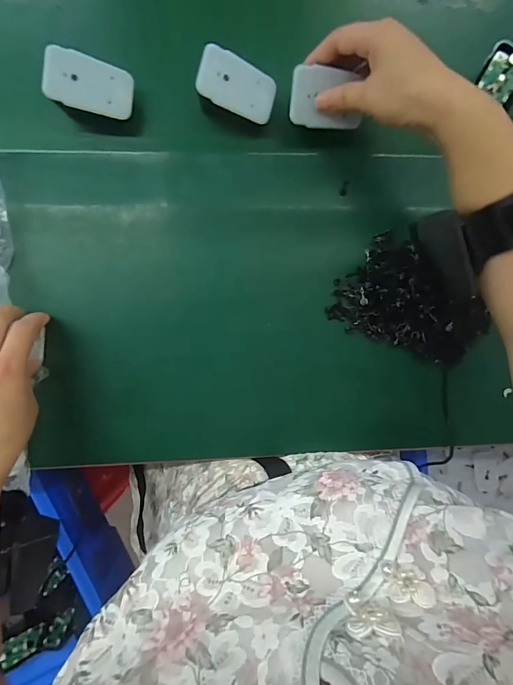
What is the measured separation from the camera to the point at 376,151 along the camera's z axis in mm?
379

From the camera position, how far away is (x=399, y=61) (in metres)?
0.255

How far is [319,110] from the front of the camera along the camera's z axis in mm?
314

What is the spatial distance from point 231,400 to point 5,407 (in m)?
0.250

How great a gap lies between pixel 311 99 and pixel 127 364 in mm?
319

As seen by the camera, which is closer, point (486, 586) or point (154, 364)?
point (486, 586)

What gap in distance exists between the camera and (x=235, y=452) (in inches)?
17.55

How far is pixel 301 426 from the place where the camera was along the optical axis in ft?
1.503

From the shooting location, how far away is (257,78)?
1.040 ft

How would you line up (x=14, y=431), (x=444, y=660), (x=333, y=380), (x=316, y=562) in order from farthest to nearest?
(x=333, y=380) → (x=14, y=431) → (x=316, y=562) → (x=444, y=660)

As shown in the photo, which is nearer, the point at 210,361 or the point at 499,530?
the point at 499,530

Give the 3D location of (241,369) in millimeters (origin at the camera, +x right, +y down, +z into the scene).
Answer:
(-19, 36, 464)

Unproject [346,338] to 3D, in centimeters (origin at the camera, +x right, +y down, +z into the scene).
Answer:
(11.5, -0.5, 45.5)

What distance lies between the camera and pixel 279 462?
1.153ft

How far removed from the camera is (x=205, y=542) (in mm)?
219

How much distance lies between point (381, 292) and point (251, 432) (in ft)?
0.771

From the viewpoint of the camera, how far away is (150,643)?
184 mm

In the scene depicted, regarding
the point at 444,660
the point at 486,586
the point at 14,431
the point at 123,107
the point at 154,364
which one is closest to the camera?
the point at 444,660

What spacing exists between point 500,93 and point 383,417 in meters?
0.345

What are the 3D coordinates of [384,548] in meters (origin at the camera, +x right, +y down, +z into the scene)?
(0.072, 0.115, 0.198)

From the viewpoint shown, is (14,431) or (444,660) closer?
(444,660)

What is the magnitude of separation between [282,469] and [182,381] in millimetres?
168

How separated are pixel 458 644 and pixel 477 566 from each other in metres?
0.038
